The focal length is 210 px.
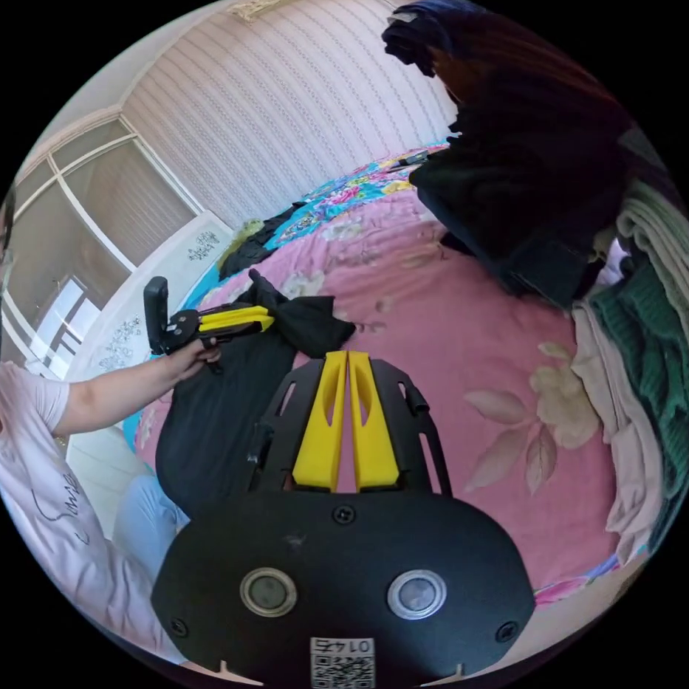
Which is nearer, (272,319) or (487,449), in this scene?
(487,449)

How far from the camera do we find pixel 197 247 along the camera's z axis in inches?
52.13

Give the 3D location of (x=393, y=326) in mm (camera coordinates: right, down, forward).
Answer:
(58, -21, 238)

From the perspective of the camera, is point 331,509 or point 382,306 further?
point 382,306

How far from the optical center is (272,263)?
0.60m

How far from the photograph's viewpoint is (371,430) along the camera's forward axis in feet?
0.24

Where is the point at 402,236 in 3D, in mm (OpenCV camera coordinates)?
(107, -198, 346)

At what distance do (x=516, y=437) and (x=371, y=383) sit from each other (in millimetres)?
131

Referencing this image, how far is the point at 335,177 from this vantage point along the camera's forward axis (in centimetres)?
129.6

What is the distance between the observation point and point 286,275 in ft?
1.63

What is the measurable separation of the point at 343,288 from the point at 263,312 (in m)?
0.14

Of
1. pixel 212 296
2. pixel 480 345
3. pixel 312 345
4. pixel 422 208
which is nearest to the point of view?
pixel 480 345

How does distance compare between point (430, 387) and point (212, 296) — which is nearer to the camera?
point (430, 387)

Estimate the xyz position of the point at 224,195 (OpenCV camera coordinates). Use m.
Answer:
(-1.055, -1.324, 1.381)

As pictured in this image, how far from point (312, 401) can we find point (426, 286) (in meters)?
0.23

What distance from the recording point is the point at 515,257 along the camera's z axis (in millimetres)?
136

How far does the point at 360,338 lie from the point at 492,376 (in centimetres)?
15.2

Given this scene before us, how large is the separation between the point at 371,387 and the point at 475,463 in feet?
0.38

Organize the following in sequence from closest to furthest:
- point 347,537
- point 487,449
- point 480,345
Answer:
1. point 347,537
2. point 487,449
3. point 480,345

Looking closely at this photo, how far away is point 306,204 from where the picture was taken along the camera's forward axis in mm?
1061

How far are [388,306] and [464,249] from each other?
0.492 feet

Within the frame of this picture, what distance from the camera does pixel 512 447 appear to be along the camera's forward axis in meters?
0.11

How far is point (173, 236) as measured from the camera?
115.7cm
